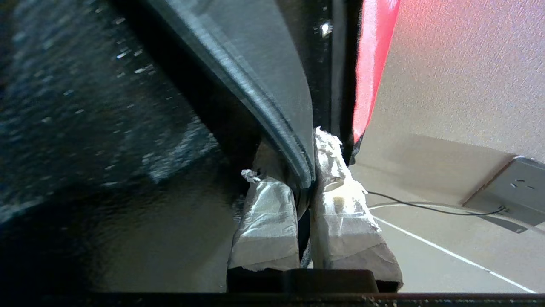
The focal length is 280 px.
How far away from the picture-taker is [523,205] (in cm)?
40.3

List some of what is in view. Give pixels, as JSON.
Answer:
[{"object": "wall socket", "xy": [515, 192]}]

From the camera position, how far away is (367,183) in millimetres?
611
